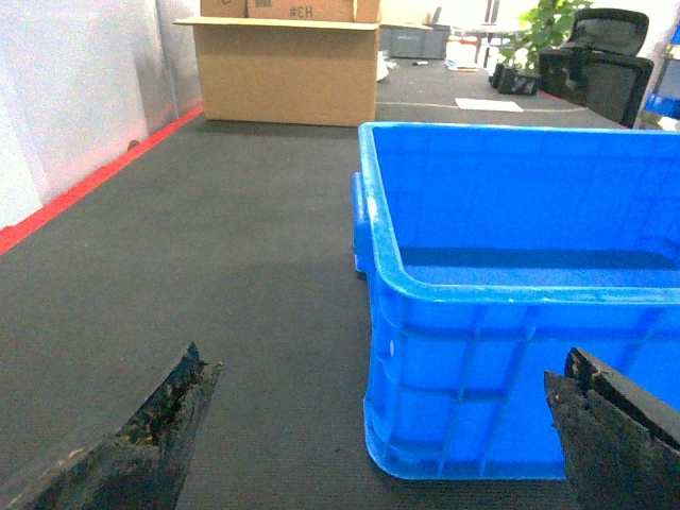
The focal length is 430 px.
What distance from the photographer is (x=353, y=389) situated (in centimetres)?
37.0

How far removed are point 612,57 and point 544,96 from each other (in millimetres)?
251

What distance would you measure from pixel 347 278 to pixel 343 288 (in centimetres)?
2.2

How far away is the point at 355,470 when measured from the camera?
30.7 centimetres

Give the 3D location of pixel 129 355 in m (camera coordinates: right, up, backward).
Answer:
(-0.205, -0.084, -0.397)

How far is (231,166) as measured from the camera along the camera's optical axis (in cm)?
85.8

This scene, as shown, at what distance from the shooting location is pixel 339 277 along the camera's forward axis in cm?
51.9

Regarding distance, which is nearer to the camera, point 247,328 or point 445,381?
point 445,381

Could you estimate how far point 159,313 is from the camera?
45.1 centimetres

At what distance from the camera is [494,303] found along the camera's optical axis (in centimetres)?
21.0

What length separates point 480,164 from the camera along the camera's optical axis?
1.630ft

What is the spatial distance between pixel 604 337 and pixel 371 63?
960 millimetres

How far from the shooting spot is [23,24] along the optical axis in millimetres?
639

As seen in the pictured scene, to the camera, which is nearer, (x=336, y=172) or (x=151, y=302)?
(x=151, y=302)

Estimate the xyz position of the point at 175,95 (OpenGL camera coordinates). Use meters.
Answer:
(-0.471, 0.463, -1.160)

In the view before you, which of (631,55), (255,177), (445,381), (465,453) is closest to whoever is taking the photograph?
(445,381)

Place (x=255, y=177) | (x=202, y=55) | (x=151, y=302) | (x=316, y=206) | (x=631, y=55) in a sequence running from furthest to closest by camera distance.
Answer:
(x=631, y=55) > (x=202, y=55) > (x=255, y=177) > (x=316, y=206) > (x=151, y=302)

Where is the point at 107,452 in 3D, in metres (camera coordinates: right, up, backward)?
(-0.039, -0.030, -0.068)

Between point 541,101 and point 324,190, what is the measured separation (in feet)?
3.937

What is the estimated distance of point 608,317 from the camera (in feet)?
0.735

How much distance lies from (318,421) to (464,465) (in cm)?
11.5

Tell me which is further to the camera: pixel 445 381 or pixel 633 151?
pixel 633 151

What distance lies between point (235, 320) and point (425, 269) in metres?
0.227
